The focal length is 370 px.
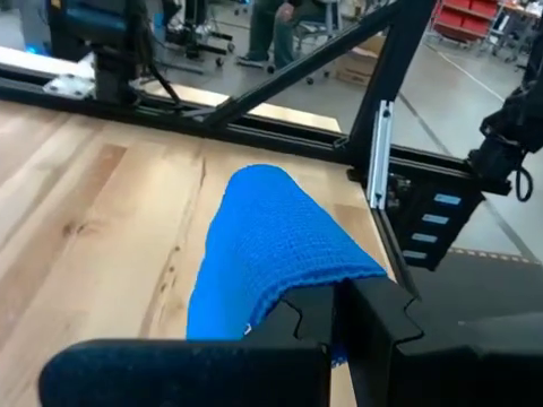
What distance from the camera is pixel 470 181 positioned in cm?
58.1

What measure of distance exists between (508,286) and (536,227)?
81.2cm

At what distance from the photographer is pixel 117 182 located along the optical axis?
16.57 inches

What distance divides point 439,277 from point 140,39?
152.0 cm

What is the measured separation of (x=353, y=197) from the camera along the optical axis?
50.0cm

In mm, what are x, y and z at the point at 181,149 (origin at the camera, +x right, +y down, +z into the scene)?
(-120, -72, 505)

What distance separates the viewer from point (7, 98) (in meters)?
0.509

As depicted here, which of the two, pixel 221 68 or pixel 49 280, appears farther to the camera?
pixel 221 68

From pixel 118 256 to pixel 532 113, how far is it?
588mm

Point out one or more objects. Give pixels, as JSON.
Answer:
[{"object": "mesh", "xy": [267, 254]}]

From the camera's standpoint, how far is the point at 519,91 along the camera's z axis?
0.539 meters

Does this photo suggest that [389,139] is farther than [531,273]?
No

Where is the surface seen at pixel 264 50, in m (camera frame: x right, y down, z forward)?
(-0.059, -1.323, 3.181)

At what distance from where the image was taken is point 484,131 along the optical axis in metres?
0.590

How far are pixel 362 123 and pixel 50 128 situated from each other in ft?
1.360

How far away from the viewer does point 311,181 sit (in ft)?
1.674

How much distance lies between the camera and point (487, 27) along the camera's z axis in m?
5.040

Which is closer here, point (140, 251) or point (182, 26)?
point (140, 251)
